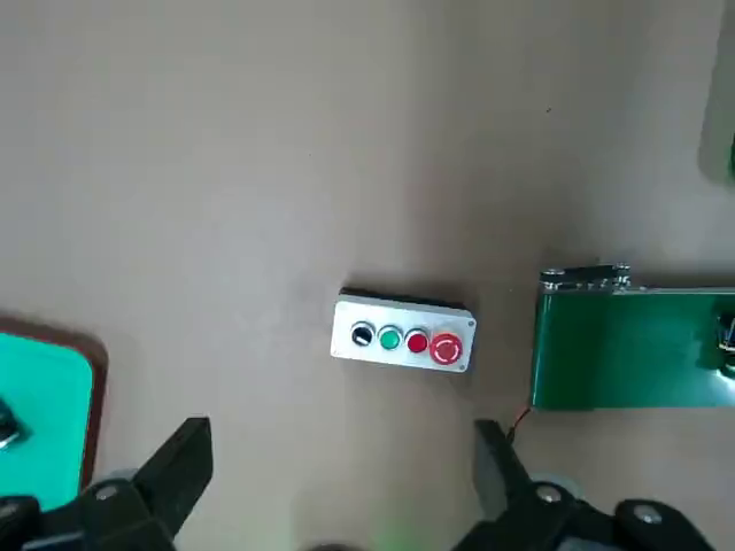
Width of the red button at (445, 349) greater than 2 centimetres?
Answer: Yep
What distance is the control box at (381, 330) from the camera at? Tell me briefly.
Answer: Roughly 52.9 centimetres.
